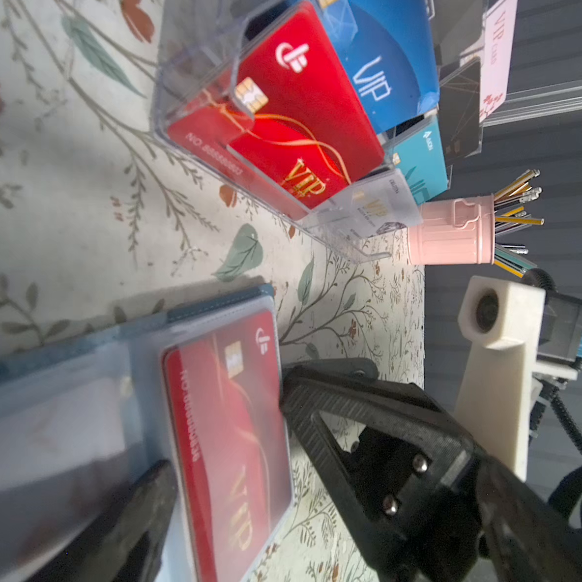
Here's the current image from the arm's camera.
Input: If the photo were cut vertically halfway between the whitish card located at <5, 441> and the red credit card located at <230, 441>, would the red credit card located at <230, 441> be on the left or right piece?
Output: Right.
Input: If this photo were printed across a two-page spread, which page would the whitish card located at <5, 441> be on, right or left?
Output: Left.
